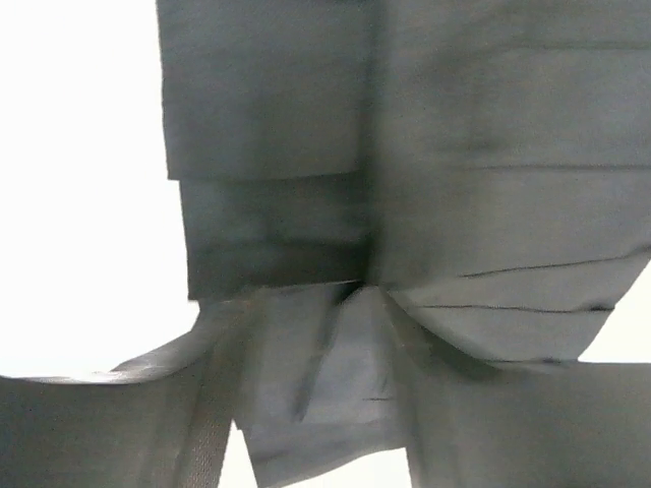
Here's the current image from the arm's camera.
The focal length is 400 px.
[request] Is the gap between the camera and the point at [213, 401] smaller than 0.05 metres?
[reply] no
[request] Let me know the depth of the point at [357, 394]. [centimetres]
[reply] 25.2 centimetres
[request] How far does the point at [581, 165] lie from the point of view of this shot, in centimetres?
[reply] 16.1 centimetres
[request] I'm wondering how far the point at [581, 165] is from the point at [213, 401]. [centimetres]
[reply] 16.1 centimetres
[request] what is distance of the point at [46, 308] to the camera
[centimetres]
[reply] 16.7 centimetres
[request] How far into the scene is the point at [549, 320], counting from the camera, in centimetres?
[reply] 22.3 centimetres
